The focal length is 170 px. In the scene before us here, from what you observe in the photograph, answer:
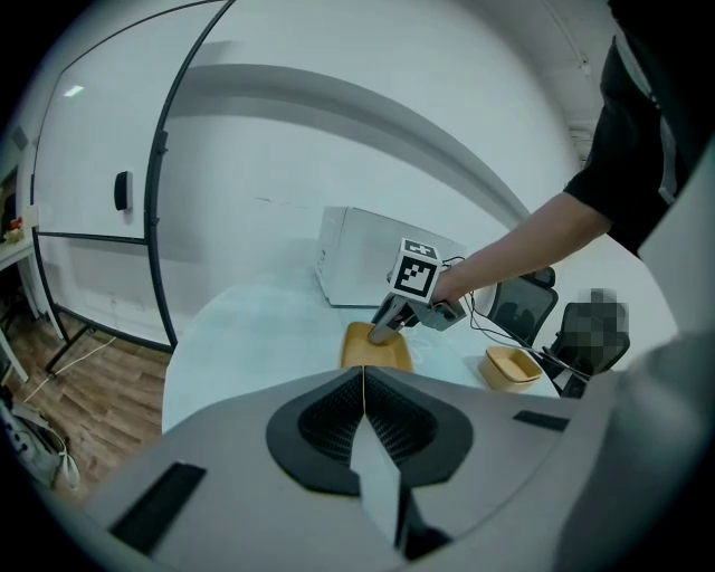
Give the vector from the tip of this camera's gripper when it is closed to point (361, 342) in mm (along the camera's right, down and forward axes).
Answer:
(-4, 66, 226)

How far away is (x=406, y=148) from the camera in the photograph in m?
0.671

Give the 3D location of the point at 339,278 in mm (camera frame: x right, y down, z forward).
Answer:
(-50, -14, 404)

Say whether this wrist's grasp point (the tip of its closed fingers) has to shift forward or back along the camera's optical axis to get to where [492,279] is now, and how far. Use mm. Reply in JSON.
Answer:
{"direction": "forward", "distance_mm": 127}

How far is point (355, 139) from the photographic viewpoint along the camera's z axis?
0.602 m

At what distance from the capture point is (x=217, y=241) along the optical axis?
60.6 cm

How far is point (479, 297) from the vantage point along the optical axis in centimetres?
128.9

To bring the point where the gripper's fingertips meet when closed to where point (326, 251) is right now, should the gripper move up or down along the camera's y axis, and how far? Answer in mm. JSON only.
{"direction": "up", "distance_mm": 148}

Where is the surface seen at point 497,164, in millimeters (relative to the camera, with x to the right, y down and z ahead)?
(779, -677, 672)

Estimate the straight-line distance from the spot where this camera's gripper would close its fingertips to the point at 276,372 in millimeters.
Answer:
193

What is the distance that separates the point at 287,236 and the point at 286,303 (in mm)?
410

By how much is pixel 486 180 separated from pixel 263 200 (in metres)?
1.248

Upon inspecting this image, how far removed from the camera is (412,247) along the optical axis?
256 millimetres

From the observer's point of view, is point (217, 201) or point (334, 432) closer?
point (334, 432)

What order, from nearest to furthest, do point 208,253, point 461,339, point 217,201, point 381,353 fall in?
point 381,353
point 461,339
point 217,201
point 208,253

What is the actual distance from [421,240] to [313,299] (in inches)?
13.47

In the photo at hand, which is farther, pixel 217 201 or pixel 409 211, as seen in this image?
pixel 409 211

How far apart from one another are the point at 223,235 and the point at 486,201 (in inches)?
60.44

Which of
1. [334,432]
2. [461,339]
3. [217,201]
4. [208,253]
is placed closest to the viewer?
[334,432]

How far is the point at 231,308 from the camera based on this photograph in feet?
1.050

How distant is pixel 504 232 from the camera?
1097mm

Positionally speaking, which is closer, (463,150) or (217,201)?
(217,201)

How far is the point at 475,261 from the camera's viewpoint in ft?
0.807

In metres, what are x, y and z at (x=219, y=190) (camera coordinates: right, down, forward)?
(-0.583, -0.392, 0.529)

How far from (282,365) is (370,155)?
835mm

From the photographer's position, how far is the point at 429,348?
0.380 meters

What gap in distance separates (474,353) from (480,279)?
271 millimetres
